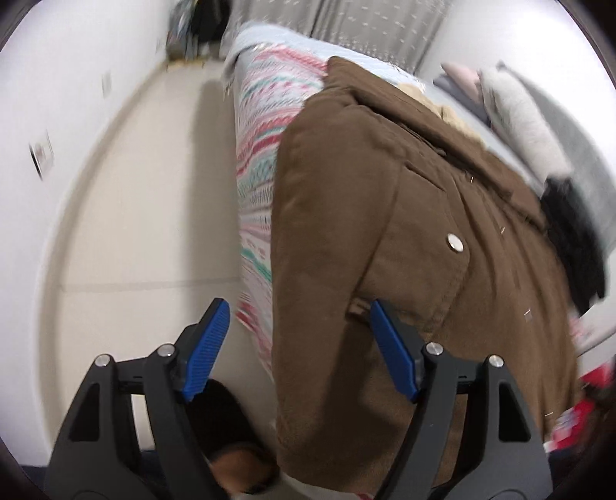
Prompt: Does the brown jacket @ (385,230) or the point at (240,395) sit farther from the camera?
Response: the point at (240,395)

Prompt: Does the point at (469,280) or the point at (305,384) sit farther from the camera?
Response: the point at (469,280)

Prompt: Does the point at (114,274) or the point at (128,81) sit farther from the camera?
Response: the point at (128,81)

